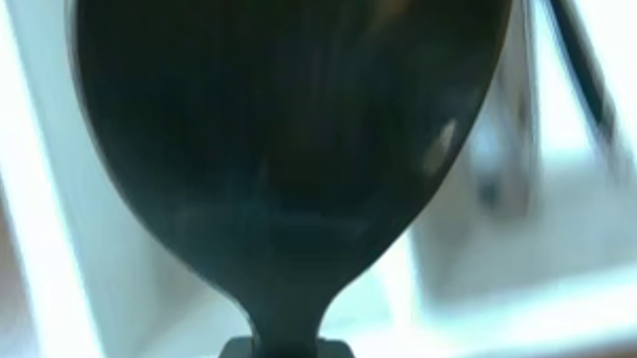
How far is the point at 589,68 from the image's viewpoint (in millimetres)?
247

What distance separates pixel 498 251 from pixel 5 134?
16.7 cm

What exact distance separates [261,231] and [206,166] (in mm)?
11

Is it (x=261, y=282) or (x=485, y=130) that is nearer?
(x=261, y=282)

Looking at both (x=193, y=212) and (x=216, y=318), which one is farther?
(x=216, y=318)

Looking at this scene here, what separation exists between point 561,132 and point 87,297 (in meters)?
0.172

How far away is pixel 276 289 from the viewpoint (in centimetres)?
8.7

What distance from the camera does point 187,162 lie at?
0.081m

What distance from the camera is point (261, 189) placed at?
8.4 centimetres

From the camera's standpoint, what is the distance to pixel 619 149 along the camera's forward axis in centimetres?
25.3

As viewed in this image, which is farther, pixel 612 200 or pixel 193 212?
pixel 612 200

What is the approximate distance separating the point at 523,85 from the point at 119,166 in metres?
0.195

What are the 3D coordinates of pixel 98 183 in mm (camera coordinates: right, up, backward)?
(-73, -1, -226)

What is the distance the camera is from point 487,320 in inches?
8.55

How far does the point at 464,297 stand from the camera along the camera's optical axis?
0.751 feet

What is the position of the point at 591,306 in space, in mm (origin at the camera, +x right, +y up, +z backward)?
(82, -38, -216)

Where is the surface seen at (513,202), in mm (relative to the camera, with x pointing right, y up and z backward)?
(71, -8, -256)

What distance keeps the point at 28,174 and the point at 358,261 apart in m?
0.144

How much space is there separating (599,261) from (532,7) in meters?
0.089

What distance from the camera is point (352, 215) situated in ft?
0.280

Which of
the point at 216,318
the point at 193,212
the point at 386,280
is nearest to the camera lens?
the point at 193,212

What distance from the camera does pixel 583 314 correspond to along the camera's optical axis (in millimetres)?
215

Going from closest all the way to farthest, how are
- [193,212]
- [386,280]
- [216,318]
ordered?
[193,212] < [386,280] < [216,318]
